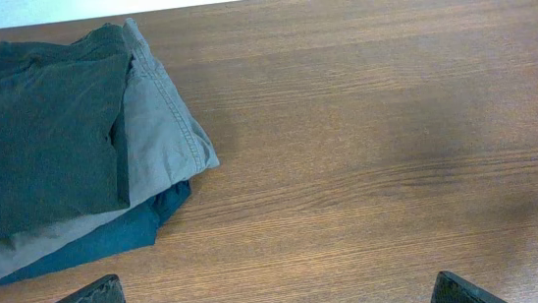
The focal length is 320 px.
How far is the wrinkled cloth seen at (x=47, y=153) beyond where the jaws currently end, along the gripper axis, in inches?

7.8 inches

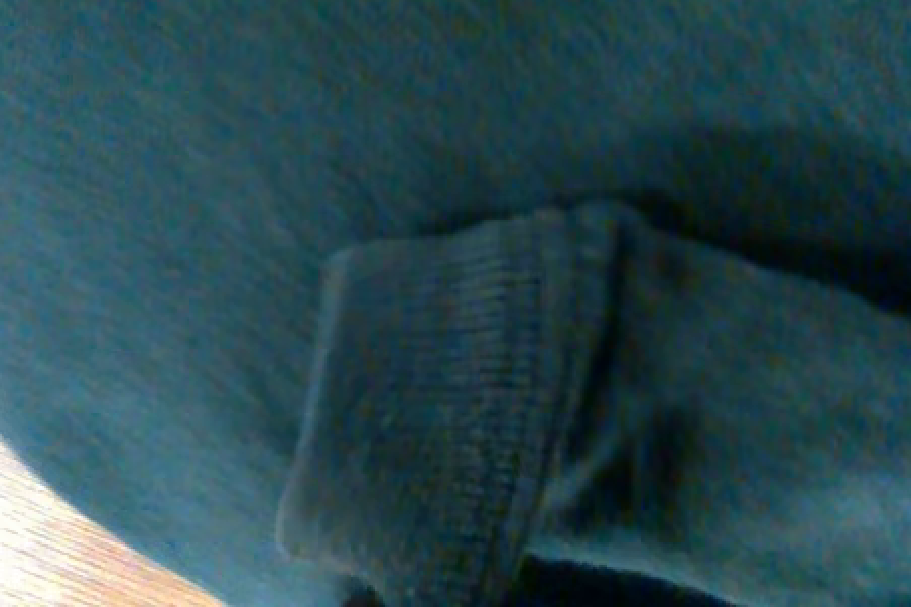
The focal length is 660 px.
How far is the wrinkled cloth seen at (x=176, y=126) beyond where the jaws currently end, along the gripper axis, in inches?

1.8 inches

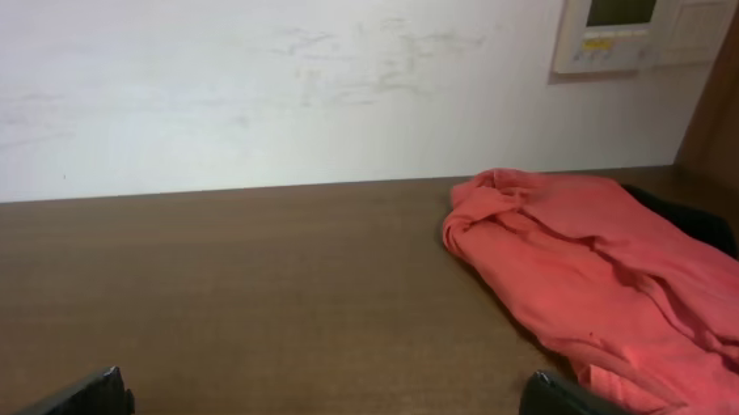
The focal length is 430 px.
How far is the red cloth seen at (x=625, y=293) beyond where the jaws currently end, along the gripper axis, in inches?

9.3 inches

